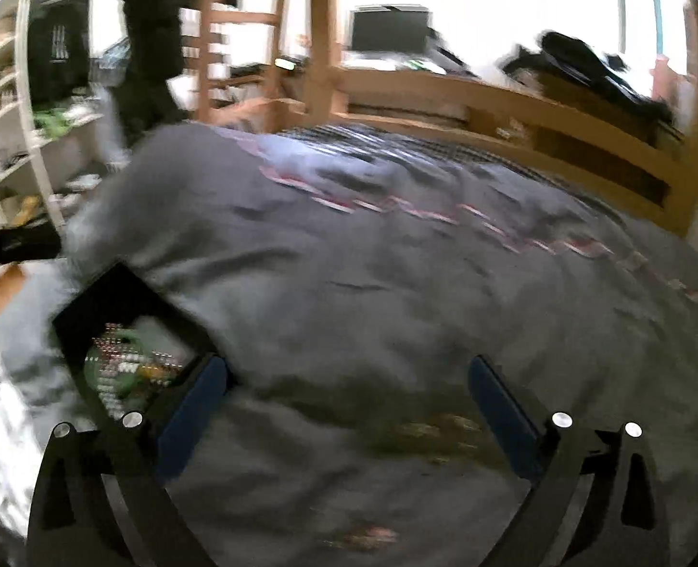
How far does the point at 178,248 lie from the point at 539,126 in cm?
83.2

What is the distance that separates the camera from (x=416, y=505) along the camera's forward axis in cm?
15.7

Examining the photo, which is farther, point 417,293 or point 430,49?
point 430,49

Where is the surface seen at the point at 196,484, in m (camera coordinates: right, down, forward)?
(-0.100, 0.133, 0.143)

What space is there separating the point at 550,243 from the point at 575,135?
42.9cm

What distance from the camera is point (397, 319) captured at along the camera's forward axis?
240 millimetres

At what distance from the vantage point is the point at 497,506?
0.147 meters

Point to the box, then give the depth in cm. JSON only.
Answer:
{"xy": [103, 296], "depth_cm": 22.9}

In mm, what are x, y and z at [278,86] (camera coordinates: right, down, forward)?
(-206, -572, 709)

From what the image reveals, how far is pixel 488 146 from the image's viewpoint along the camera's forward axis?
62.1cm

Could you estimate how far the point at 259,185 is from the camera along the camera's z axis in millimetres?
359

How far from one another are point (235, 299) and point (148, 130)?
4.397 ft

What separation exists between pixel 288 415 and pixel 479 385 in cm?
13.7

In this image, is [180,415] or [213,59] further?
[213,59]

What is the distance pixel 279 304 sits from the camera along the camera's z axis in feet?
0.838

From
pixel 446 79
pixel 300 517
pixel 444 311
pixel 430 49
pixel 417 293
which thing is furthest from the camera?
pixel 430 49

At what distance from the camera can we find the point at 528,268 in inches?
11.58

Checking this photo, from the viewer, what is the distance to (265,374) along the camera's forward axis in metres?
0.212
